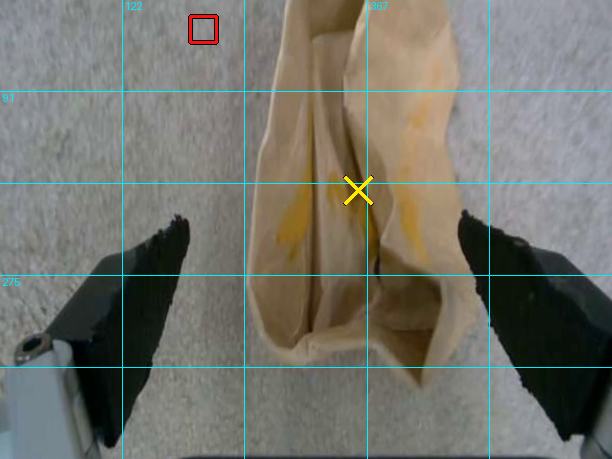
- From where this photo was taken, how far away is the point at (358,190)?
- approx. 0.177 m
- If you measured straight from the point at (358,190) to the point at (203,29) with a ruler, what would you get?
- approx. 0.112 m
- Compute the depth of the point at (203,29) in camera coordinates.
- approx. 0.195 m
